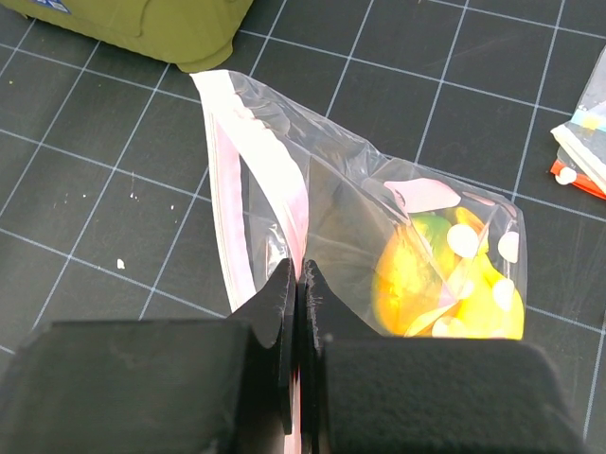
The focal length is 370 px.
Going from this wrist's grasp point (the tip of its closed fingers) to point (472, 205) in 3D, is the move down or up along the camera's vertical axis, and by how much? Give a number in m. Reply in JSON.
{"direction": "up", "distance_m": 0.039}

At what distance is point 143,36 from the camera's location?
1.234 feet

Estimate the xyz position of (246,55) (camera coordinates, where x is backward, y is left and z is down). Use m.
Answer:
(-0.443, 0.069, -0.206)

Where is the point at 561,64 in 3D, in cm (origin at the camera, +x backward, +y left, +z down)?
(-40.9, -28.6, -18.0)

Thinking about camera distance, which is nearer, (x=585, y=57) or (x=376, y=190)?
(x=376, y=190)

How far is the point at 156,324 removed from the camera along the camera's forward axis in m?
0.035

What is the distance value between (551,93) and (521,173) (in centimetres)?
10.4

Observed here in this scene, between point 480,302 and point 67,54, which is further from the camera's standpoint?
point 67,54

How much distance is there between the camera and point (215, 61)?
1.431 ft

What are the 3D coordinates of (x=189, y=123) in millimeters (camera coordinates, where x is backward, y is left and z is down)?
(-426, 132, -119)

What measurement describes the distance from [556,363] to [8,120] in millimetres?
652

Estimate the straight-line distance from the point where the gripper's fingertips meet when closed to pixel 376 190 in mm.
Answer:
236

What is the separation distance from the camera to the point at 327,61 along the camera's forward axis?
17.05 inches

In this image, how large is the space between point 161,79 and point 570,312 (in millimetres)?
504

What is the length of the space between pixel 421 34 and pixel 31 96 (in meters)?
0.480

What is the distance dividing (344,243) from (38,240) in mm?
334

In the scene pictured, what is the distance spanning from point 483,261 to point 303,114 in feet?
0.783

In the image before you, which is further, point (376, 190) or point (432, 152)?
point (432, 152)

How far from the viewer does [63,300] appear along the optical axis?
15.12 inches

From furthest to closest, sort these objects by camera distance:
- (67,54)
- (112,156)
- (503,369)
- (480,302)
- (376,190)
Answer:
1. (67,54)
2. (112,156)
3. (376,190)
4. (480,302)
5. (503,369)

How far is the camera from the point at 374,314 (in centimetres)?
31.7

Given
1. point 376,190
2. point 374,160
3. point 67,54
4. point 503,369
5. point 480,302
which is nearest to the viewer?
point 503,369

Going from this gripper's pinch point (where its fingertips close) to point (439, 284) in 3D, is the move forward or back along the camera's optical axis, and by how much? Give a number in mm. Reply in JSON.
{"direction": "forward", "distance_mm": 153}

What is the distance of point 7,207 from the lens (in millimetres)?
416

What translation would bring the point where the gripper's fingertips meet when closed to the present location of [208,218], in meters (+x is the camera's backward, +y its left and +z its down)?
(-0.245, 0.099, -0.027)

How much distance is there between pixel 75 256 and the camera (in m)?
0.395

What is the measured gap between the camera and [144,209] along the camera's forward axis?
1.322 feet
